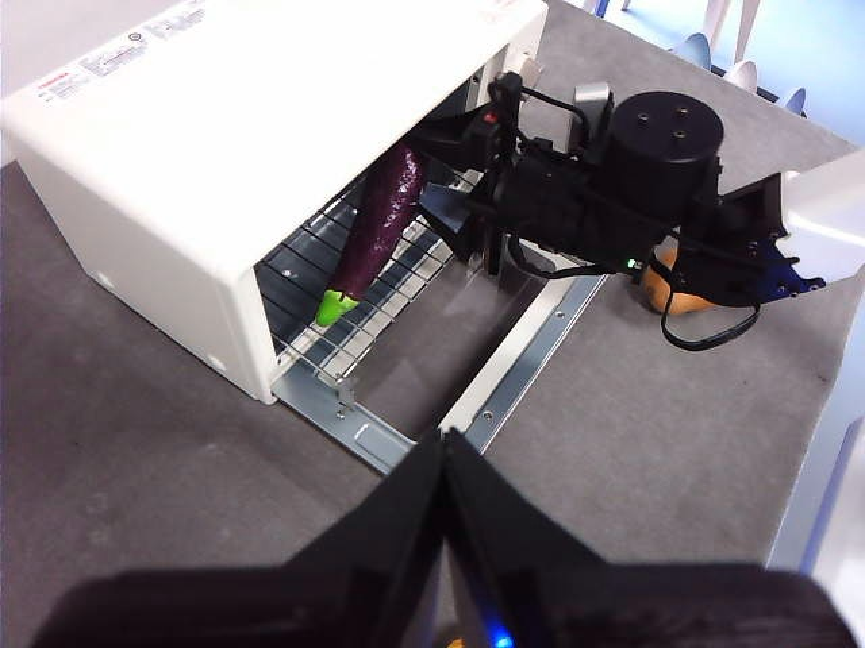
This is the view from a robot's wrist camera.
For a straight-on approach to the eggplant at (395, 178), shift the end effector 3.7 centimeters to the left and 1.2 centimeters up.
The axial distance from the jaws to the eggplant is 36.8 centimeters.
